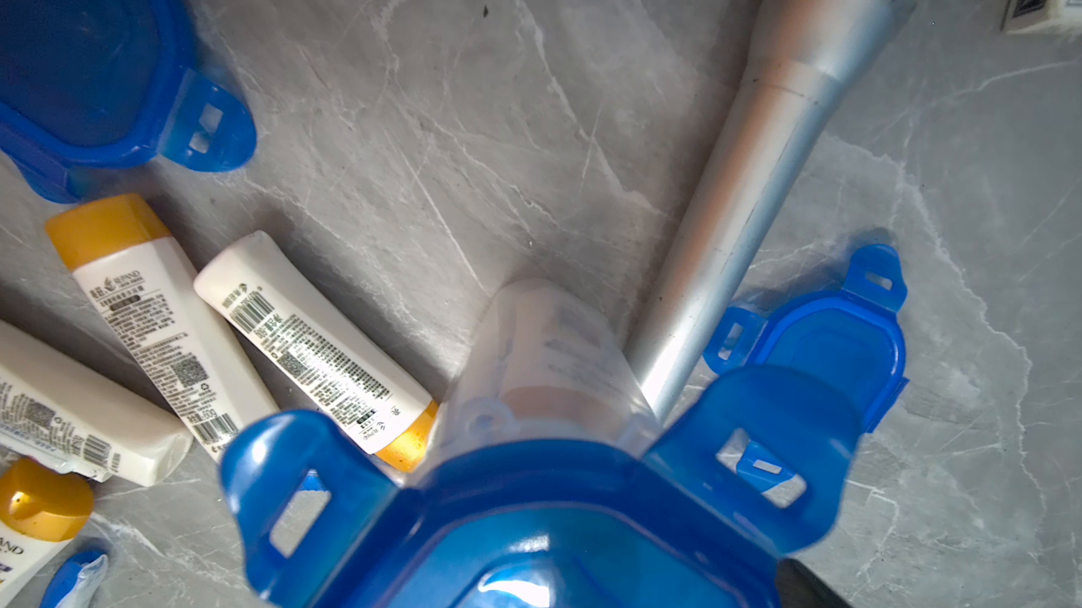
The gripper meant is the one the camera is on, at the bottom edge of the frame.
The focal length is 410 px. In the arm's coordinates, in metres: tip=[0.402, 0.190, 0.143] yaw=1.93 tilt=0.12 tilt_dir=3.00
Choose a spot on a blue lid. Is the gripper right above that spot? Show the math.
Blue lid: at (95, 77)
Going straight down, the gripper lands at: (570, 582)
Offset right in the picture ≈ -0.172 m
Offset up in the picture ≈ 0.114 m
Picture right, in the arm's axes = (cos(yaw), sin(yaw)) = (cos(1.93), sin(1.93)) = (-0.352, 0.936)
Picture up, in the arm's axes = (-sin(yaw), cos(yaw)) = (-0.936, -0.352)
Move = offset right × picture right + offset up × picture up = -0.172 × (-0.352, 0.936) + 0.114 × (-0.936, -0.352) = (-0.046, -0.201) m
Goal = tip + move = (0.402, 0.190) + (-0.046, -0.201) = (0.356, -0.011) m
Length of the move = √((-0.046)² + (-0.201)²) = 0.206 m
Lined up (within 0.02 m)? 0.206 ≥ 0.02, so no
